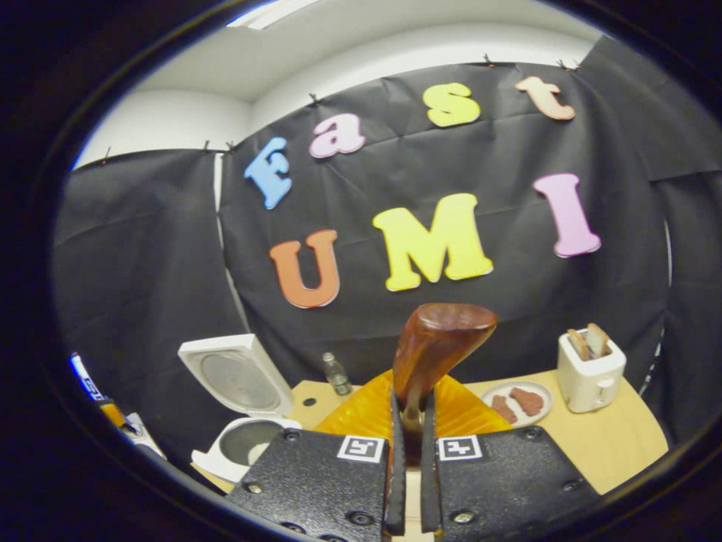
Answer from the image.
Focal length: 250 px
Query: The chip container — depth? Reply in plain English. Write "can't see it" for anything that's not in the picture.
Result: can't see it
